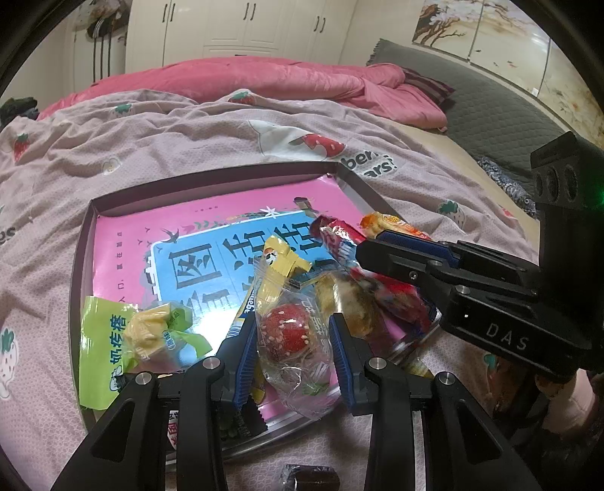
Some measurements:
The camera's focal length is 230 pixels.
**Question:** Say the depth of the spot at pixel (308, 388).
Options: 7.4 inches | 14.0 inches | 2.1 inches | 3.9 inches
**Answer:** 3.9 inches

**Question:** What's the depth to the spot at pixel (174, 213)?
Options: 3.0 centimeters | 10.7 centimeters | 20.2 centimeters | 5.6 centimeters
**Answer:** 20.2 centimeters

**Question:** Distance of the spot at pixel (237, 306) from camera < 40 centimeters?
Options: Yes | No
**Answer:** Yes

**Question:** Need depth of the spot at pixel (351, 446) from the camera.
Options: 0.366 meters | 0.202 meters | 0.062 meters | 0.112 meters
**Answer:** 0.112 meters

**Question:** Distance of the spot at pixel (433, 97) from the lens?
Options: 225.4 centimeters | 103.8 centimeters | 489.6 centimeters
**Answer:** 103.8 centimeters

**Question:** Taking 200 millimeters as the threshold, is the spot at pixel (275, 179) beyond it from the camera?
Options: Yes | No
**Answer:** Yes

